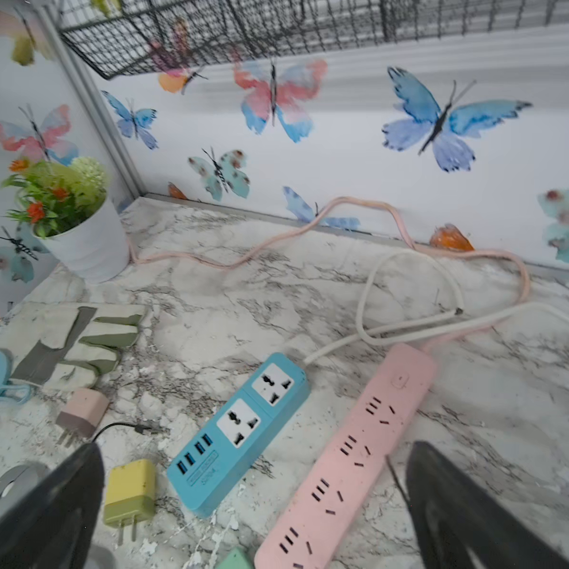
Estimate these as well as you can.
Operator: To grasp the blue power strip seen at x=220, y=454, what opening width is needed? No need to be exact.
Robot: Best guess: 55 millimeters.
Operator: From the camera, how far is the yellow charger? No need to be exact.
Robot: I'd estimate 304 millimeters.
Operator: Which of the blue power strip seen at x=220, y=454 and the pink power strip seen at x=305, y=536 is at the greater distance from the camera?
Robot: The blue power strip lies farther out.
